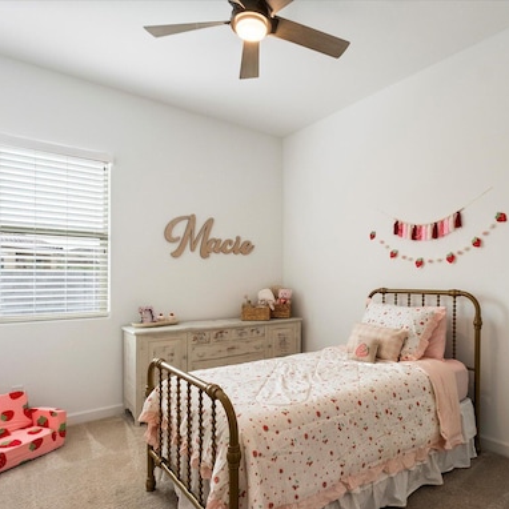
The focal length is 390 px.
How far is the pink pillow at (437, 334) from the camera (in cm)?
281.8
